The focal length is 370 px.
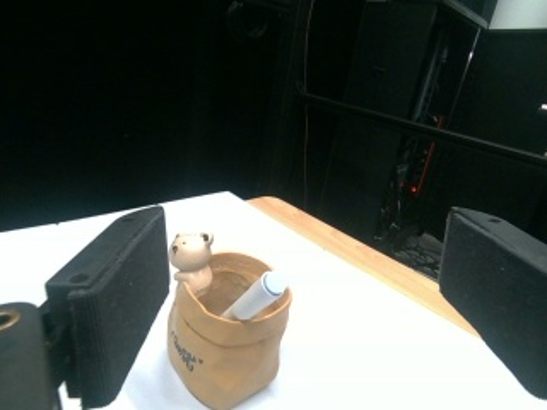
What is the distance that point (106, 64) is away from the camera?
1015mm

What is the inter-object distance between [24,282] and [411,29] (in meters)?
1.437

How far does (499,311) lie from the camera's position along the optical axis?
0.080 metres

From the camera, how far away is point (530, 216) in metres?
1.499

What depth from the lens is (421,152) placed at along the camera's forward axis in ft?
6.409

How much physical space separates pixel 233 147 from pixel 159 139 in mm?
303

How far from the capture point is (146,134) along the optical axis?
1169 millimetres

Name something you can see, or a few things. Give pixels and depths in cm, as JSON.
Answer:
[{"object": "white marker", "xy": [253, 298], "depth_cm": 18.3}, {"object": "holder", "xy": [228, 340], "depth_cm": 21.4}]

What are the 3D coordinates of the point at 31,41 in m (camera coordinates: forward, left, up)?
(0.881, 0.586, 0.396)

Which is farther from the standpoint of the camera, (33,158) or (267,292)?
(33,158)

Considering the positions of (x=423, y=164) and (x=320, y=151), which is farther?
(x=423, y=164)

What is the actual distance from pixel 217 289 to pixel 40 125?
3.032 feet

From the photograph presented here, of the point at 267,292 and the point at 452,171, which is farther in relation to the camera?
the point at 452,171

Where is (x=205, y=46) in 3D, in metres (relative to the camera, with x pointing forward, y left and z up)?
(1.202, 0.220, 0.515)

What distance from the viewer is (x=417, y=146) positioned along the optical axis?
6.418 feet

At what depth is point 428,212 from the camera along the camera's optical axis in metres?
2.011

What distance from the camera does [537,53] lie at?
1.504m

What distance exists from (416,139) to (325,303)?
178.4 cm
